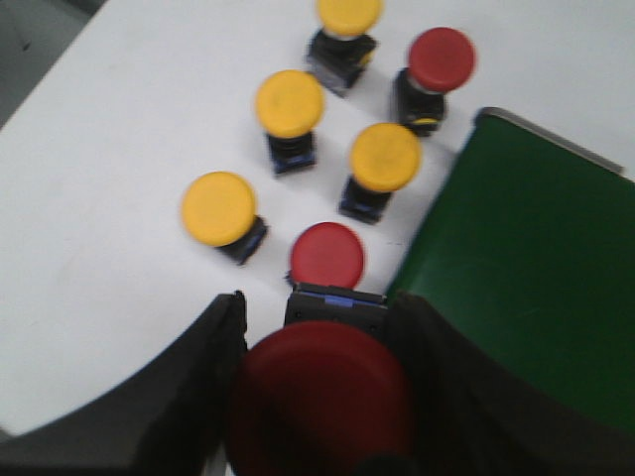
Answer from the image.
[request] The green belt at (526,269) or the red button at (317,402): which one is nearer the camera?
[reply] the red button
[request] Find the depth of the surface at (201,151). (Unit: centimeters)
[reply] around 32.8 cm
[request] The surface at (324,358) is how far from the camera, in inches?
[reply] around 3.9 in
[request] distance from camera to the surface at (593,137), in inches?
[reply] around 13.4 in
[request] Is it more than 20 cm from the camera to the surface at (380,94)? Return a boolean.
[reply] true
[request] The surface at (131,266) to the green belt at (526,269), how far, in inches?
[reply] around 9.1 in
